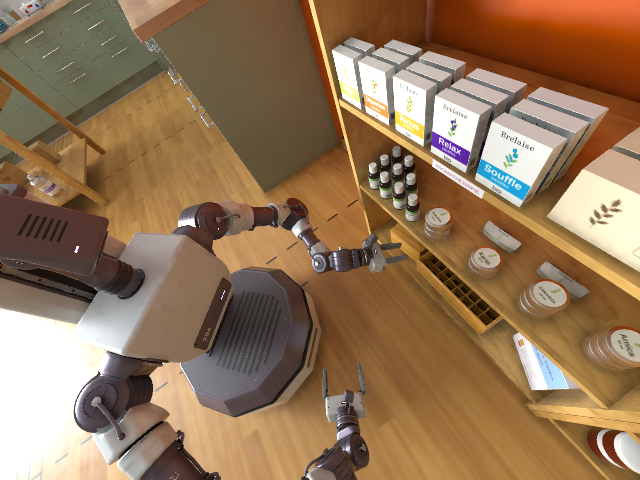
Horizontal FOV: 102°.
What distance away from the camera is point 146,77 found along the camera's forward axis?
3296 mm

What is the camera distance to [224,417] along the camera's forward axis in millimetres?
1045

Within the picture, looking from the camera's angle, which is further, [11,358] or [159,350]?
[11,358]

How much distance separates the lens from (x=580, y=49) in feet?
1.42

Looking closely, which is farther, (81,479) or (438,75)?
(81,479)

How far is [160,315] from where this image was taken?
1.749 ft

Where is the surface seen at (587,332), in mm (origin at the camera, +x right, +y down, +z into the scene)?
(546, 189, 529)

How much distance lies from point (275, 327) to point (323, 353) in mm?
278

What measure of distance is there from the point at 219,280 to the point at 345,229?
76.8cm

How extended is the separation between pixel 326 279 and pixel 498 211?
733mm

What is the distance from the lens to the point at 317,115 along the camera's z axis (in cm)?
145.9

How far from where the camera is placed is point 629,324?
20.31 inches

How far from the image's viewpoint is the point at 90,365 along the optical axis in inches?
53.88

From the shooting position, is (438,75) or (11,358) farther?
(11,358)

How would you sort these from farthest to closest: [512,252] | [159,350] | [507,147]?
[512,252], [159,350], [507,147]

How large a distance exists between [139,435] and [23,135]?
4356 mm

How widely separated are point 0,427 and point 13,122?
10.902 feet

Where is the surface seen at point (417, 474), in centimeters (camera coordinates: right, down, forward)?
(30.1, 72.3, 79.9)

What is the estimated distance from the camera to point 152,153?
234.0 centimetres

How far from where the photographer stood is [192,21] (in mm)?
947

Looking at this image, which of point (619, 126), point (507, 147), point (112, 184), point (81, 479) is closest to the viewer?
point (507, 147)

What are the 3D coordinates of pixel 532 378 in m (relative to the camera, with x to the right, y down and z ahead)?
(0.603, 0.393, 0.735)

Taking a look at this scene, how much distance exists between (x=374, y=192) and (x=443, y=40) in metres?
0.42
